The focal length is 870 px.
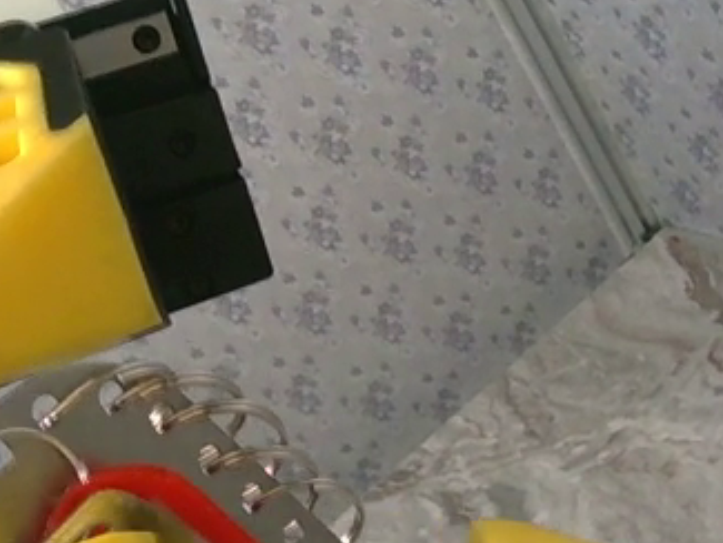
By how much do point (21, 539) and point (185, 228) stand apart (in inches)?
3.66

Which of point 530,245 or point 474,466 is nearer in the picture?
point 474,466

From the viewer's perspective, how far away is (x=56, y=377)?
0.113 metres

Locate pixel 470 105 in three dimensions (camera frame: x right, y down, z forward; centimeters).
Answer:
(11.2, -17.2, 90.4)

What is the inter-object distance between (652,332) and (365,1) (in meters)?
0.417

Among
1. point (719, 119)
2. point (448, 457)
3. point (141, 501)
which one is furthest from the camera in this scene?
point (448, 457)

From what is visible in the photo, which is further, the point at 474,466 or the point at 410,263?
the point at 410,263

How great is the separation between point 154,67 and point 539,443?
2.244ft

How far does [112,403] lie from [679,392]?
0.727 m

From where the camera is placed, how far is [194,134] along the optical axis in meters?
0.186

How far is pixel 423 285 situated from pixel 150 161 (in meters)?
0.755

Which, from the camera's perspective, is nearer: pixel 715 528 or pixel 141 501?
pixel 141 501

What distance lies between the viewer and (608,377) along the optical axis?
32.51 inches

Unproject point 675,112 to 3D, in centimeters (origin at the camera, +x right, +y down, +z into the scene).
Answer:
(29.6, -15.1, 83.5)

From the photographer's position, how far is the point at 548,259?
98.8cm

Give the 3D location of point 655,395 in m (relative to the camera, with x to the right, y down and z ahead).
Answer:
(0.254, 0.107, 0.776)

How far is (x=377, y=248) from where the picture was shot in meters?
0.898

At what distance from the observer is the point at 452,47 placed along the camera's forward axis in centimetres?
88.1

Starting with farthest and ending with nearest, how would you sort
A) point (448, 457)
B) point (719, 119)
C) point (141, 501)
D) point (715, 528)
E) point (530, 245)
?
point (530, 245)
point (448, 457)
point (719, 119)
point (715, 528)
point (141, 501)

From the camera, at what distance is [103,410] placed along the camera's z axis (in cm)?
10.8

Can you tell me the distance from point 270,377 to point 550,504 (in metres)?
0.299

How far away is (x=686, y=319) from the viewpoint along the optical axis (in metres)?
0.828

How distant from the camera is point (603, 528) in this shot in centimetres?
69.5
